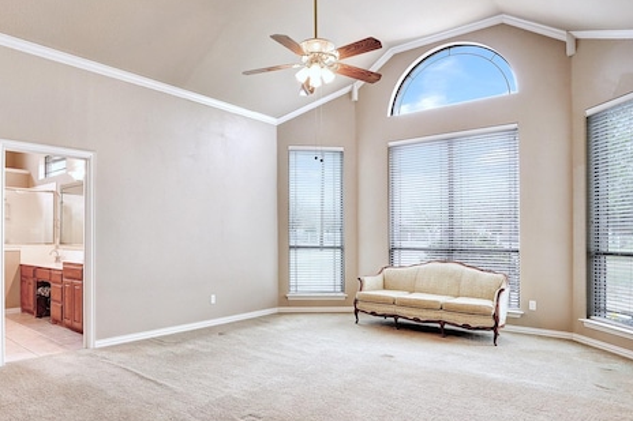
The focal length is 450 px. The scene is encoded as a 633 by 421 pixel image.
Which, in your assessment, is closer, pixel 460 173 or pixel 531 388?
pixel 531 388

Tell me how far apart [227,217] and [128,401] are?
3428 millimetres

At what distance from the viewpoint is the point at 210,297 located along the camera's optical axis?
19.8ft

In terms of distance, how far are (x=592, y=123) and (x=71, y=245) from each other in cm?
744

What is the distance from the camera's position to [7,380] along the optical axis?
3.53m

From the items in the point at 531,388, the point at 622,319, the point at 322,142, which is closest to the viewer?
the point at 531,388

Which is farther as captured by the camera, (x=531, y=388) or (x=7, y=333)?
(x=7, y=333)

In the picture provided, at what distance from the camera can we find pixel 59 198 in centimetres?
719

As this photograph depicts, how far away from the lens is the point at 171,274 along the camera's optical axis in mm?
5522

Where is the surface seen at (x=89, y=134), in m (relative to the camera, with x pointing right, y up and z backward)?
(-2.50, 0.84, -4.72)

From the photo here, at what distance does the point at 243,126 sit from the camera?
6.67 m

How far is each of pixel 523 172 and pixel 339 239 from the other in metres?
2.73

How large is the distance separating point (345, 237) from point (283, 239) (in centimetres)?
100

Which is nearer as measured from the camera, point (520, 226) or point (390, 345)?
point (390, 345)

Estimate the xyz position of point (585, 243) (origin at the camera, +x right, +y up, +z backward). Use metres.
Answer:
(3.08, -0.39, -5.48)

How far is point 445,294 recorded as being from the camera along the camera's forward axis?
20.0 ft

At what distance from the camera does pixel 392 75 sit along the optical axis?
23.0ft

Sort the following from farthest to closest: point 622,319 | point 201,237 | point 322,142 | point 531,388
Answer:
point 322,142, point 201,237, point 622,319, point 531,388

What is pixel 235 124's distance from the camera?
6537mm

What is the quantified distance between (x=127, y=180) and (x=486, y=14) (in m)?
4.96

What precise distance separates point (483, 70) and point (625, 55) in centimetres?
177

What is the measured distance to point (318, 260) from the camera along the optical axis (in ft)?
23.5

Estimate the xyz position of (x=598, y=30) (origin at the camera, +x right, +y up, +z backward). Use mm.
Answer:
(2990, 1918, -5191)
